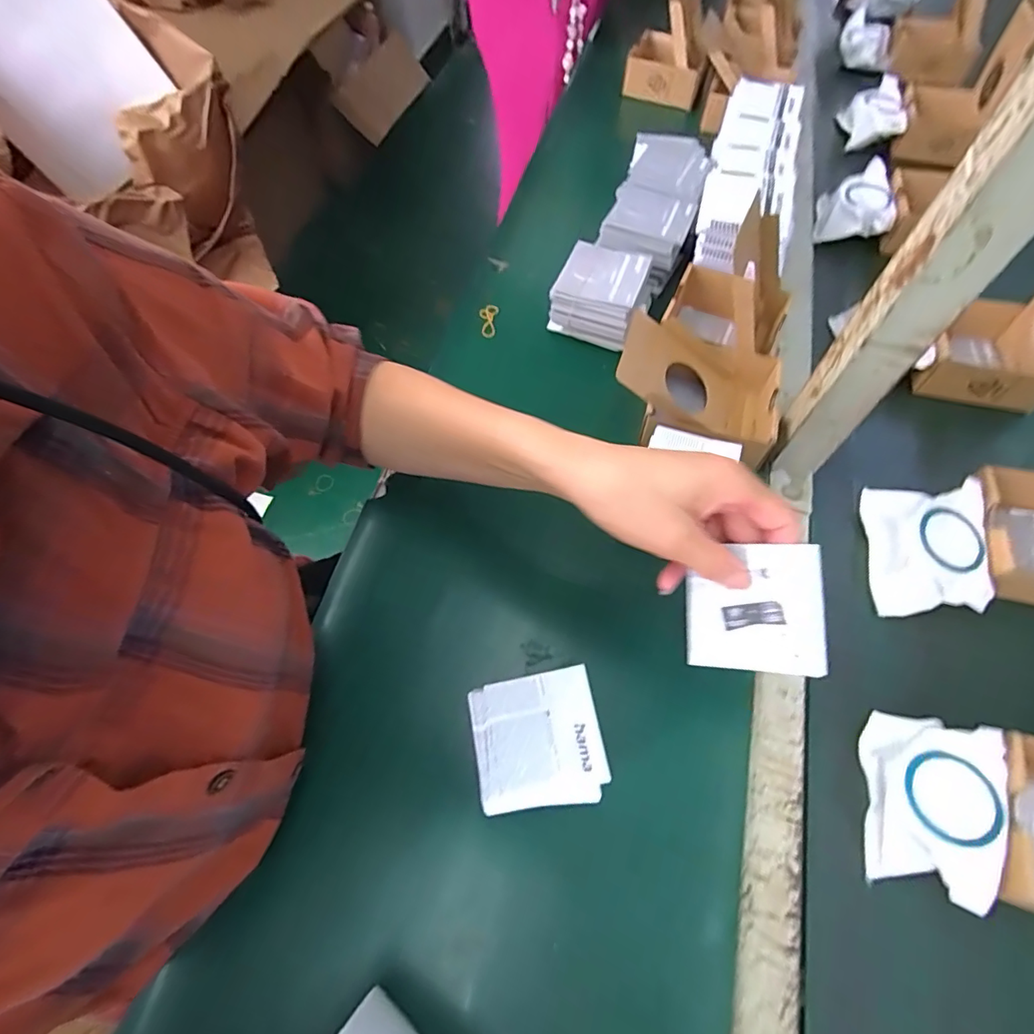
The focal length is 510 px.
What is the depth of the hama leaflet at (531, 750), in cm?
34.2
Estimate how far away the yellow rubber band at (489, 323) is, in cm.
57.2
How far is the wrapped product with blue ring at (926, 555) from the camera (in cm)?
43.0
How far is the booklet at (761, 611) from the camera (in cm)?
30.4
